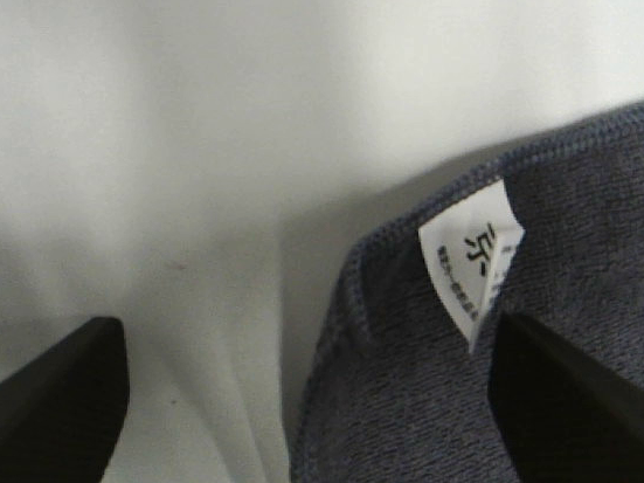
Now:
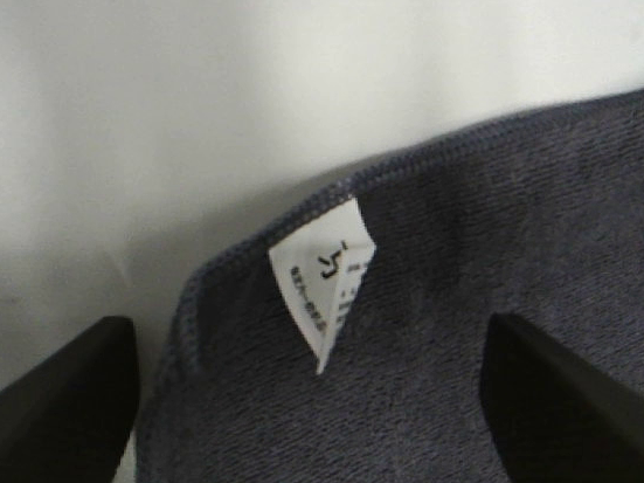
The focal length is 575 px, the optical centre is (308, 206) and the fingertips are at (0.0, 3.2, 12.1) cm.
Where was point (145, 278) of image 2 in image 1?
[293, 253]
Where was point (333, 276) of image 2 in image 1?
[478, 258]
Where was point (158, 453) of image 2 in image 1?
[314, 418]
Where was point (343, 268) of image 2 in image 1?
[497, 248]
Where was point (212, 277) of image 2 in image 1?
[369, 252]
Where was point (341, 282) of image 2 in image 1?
[496, 263]
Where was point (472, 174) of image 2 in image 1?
[627, 158]
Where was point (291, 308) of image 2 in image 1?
[437, 287]
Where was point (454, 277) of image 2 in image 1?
[603, 264]
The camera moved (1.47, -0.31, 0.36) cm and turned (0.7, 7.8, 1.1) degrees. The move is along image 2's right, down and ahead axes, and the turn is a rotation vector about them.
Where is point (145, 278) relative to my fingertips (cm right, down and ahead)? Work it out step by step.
Same point in image 1: (293, 253)
Lens distortion: small
Corrected for the turn = (293, 253) rotated by (-0.7, -7.8, -1.1) degrees = (215, 262)
Disparity in x = 215 − 145 = 70 px
Pixels from centre = 215 − 308 = -93 px
Depth = (focal length × move right − pixels from centre × move ahead) ÷ disparity = (575 × 1.47 − (-93) × 0.36) ÷ 70 = (845.25 − (-33.48)) ÷ 70 = 878.73 ÷ 70 = 12.6 cm
Right of the camera = (x − centre x) × depth ÷ focal length = (145 − 308) × 12.6 ÷ 575 = -3.6 cm
Down from the camera = (y − centre y) × depth ÷ focal length = (278 − 206) × 12.6 ÷ 575 = 1.6 cm
From the fingertips = (right, down, depth) − fingertips = (-3.6, 1.6, 12.6) − (0.0, 3.2, 12.1) = (-3.6, -1.6, 0.5) cm
Between the fingers? maybe
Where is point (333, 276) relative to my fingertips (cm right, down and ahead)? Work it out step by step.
Same point in image 1: (478, 258)
Lens distortion: small
Corrected for the turn = (478, 258) rotated by (-0.7, -7.8, -1.1) degrees = (397, 261)
Disparity in x = 397 − 333 = 64 px
Pixels from centre = 397 − 308 = 89 px
Depth = (focal length × move right − pixels from centre × move ahead) ÷ disparity = (575 × 1.47 − 89 × 0.36) ÷ 64 = (845.25 − 32.04) ÷ 64 = 813.21 ÷ 64 = 12.7 cm
Right of the camera = (x − centre x) × depth ÷ focal length = (333 − 308) × 12.7 ÷ 575 = 0.6 cm
Down from the camera = (y − centre y) × depth ÷ focal length = (276 − 206) × 12.7 ÷ 575 = 1.5 cm
From the fingertips = (right, down, depth) − fingertips = (0.6, 1.5, 12.7) − (0.0, 3.2, 12.1) = (0.6, -1.7, 0.6) cm
Between the fingers? maybe
